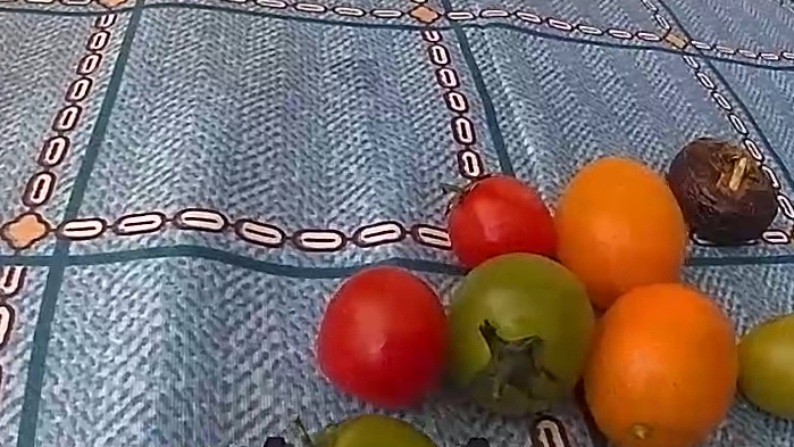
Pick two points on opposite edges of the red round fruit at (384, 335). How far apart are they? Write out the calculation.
Physical size ≈ 2.6 cm
Opposite edges: (324, 315), (444, 355)
Size in pixels = sqrt((444 - 324)^2 + (355 - 315)^2) = 126 px
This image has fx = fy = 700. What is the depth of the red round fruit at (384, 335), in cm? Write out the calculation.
Depth = focal length * physical size / size in pixels = 700 * 2.6 / 126 = 14.4 cm
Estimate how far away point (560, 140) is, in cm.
22.9
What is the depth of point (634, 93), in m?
0.262
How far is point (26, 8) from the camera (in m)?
0.239
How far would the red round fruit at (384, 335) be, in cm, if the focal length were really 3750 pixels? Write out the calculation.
Depth = focal length * physical size / size in pixels = 3750 * 2.6 / 126 = 77.4 cm
